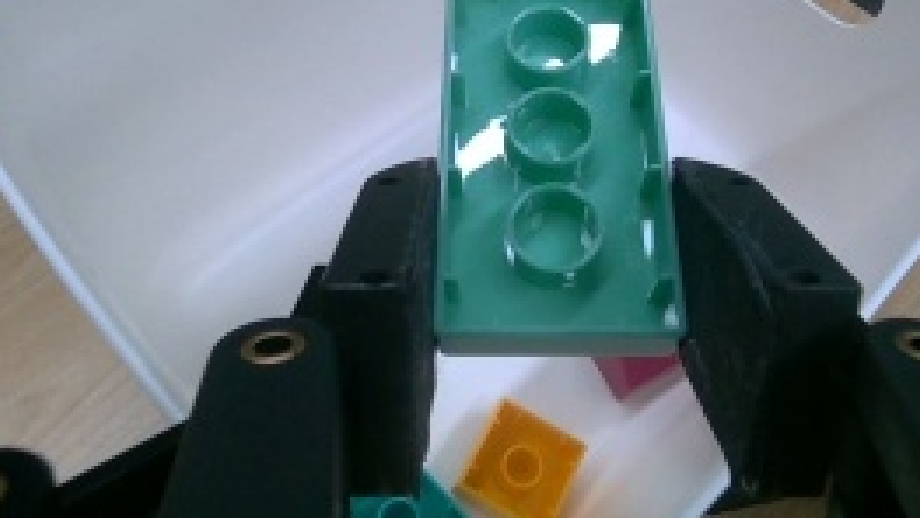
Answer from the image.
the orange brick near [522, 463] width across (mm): 31
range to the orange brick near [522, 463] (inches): 9.7
